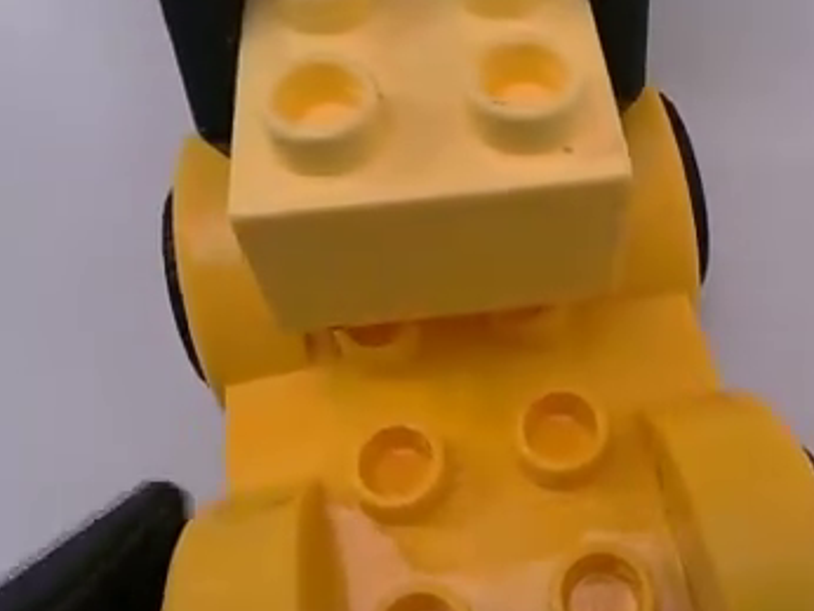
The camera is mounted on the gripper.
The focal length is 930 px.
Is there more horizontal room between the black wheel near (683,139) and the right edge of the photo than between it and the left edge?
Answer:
No.
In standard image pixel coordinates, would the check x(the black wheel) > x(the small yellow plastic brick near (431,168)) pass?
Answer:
Yes.
